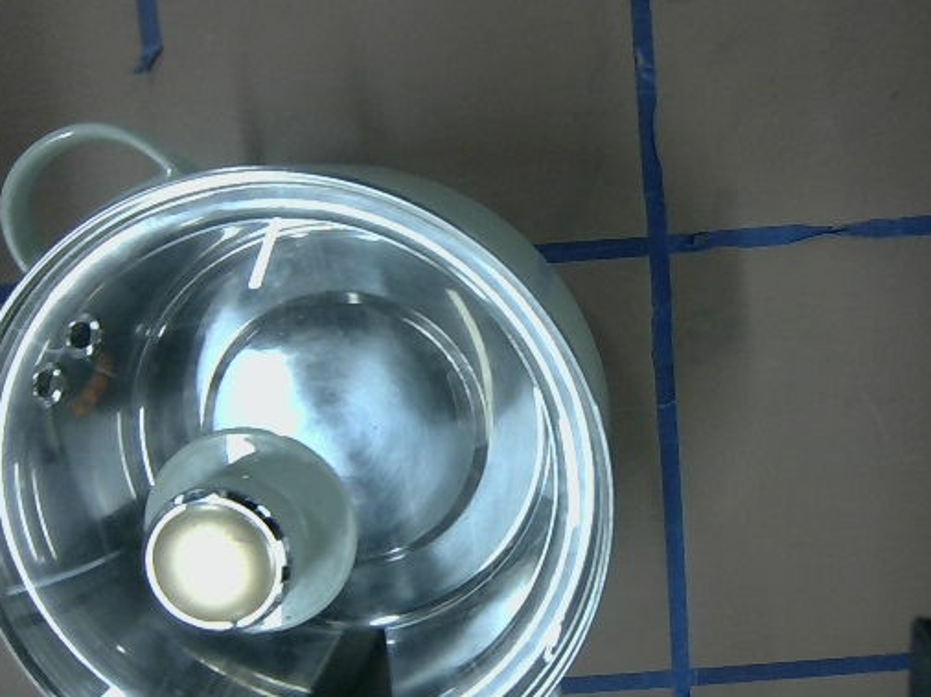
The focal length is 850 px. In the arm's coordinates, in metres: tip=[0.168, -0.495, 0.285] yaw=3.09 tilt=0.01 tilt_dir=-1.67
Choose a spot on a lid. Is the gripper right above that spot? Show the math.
Lid: at (308, 309)
Going straight down, the gripper lands at: (614, 458)
Offset right in the image ≈ -0.139 m
Offset up in the image ≈ 0.051 m
Image right, in the arm's axes = (cos(yaw), sin(yaw)) = (cos(3.09), sin(3.09)) = (-0.999, 0.052)
Image up, in the arm's axes = (-sin(yaw), cos(yaw)) = (-0.052, -0.999)
Move = offset right · image right + offset up · image up = -0.139 · (-0.999, 0.052) + 0.051 · (-0.052, -0.999) = (0.136, -0.058) m
New position = tip + move = (0.168, -0.495) + (0.136, -0.058) = (0.304, -0.553) m
Distance to move = √(0.136² + (-0.058)²) = 0.148 m
Lined up (within 0.02 m)? 0.148 ≥ 0.02, so no
